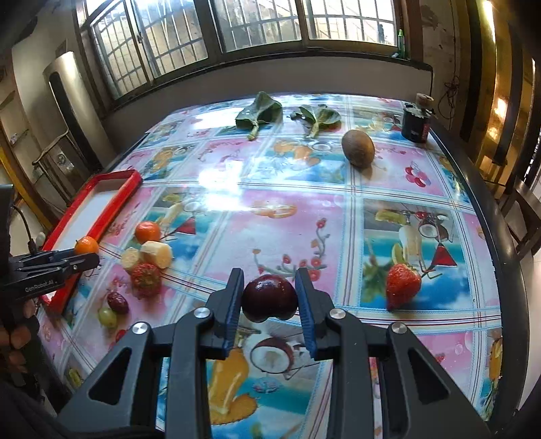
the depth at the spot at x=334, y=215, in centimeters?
approximately 21.1 cm
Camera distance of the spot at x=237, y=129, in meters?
approximately 0.409 m
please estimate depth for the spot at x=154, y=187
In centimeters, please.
approximately 31.6 cm
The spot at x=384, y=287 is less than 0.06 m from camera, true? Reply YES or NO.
NO
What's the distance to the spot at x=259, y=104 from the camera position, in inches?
approximately 17.3 in
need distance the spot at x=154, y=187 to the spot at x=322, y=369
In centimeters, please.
approximately 34.8 cm
